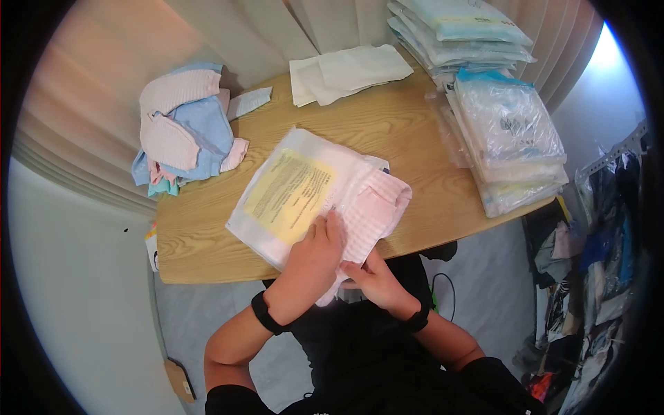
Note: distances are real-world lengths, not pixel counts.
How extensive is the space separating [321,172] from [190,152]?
35.0 cm

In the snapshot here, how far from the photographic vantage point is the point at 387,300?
285mm

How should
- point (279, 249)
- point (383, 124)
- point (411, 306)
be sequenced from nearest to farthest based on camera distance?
point (411, 306), point (279, 249), point (383, 124)

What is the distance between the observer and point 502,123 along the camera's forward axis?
354 millimetres

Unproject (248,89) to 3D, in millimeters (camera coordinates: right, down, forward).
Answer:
(-308, -392, 629)

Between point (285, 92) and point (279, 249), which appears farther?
point (285, 92)

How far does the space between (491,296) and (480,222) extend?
0.864 meters

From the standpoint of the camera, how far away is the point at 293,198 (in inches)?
16.39

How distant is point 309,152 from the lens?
17.25 inches

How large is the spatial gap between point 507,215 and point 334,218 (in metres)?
0.367

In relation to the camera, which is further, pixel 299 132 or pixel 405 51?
pixel 405 51

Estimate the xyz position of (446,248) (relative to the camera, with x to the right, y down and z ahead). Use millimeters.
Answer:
(303, 132, 510)

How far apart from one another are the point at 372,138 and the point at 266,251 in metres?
0.328

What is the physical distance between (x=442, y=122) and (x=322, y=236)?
0.357 meters

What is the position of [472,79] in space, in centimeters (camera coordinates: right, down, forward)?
(32.8, -28.8, 36.5)

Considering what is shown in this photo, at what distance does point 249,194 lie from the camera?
440 mm

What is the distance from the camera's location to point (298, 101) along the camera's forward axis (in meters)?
0.496

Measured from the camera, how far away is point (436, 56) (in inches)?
12.39

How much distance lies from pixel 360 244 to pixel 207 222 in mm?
399

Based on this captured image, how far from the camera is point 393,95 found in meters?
0.456

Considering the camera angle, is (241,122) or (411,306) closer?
(411,306)

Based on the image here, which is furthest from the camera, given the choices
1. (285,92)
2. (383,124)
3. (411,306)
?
(285,92)

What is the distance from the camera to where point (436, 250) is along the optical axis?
52.0cm
